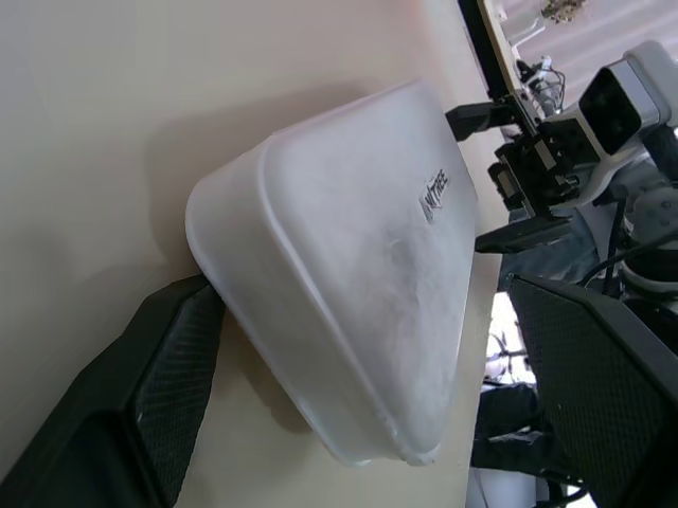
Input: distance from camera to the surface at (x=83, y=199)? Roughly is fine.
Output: The camera is 8 cm from the surface at (x=83, y=199).
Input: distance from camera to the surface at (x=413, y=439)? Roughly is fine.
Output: The camera is 9 cm from the surface at (x=413, y=439).
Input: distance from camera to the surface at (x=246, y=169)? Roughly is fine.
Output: The camera is 8 cm from the surface at (x=246, y=169).
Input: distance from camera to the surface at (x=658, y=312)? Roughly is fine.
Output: The camera is 32 cm from the surface at (x=658, y=312).
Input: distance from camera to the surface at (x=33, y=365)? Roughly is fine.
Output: The camera is 7 cm from the surface at (x=33, y=365).
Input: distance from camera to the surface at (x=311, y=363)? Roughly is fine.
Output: The camera is 8 cm from the surface at (x=311, y=363).
